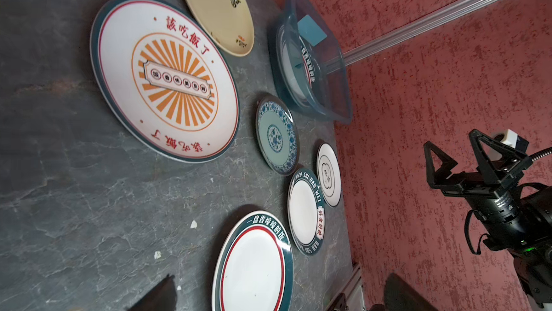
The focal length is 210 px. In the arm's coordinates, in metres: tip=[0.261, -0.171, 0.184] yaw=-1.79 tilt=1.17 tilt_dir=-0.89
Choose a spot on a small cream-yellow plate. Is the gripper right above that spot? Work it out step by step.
Small cream-yellow plate: at (216, 2)
Spot straight below the gripper: (111, 269)
Offset right in the image ≈ 0.061 m
Offset up in the image ≈ 0.371 m
Image right, in the arm's axes = (cos(yaw), sin(yaw)) = (cos(-1.79), sin(-1.79)) = (-0.217, -0.976)
Image up, in the arm's axes = (-sin(yaw), cos(yaw)) = (0.976, -0.217)
Move = offset right × image right + offset up × image up = 0.061 × (-0.217, -0.976) + 0.371 × (0.976, -0.217) = (0.349, -0.140) m
Target = tip + move = (0.261, -0.171) + (0.349, -0.140) = (0.610, -0.311) m
Length of the move = √(0.349² + (-0.140)²) = 0.376 m
Lined up (within 0.02 m)? 0.376 ≥ 0.02, so no
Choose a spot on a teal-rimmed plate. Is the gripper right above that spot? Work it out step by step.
Teal-rimmed plate: at (254, 268)
Spot straight below the gripper: (111, 269)
Offset right in the image ≈ 0.190 m
Offset up in the image ≈ -0.014 m
Image right, in the arm's axes = (cos(yaw), sin(yaw)) = (cos(-1.79), sin(-1.79)) = (-0.217, -0.976)
Image up, in the arm's axes = (-sin(yaw), cos(yaw)) = (0.976, -0.217)
Move = offset right × image right + offset up × image up = 0.190 × (-0.217, -0.976) + (-0.014) × (0.976, -0.217) = (-0.055, -0.182) m
Target = tip + move = (0.261, -0.171) + (-0.055, -0.182) = (0.206, -0.353) m
Length of the move = √((-0.055)² + (-0.182)²) = 0.190 m
Lined up (within 0.02 m)? 0.190 ≥ 0.02, so no
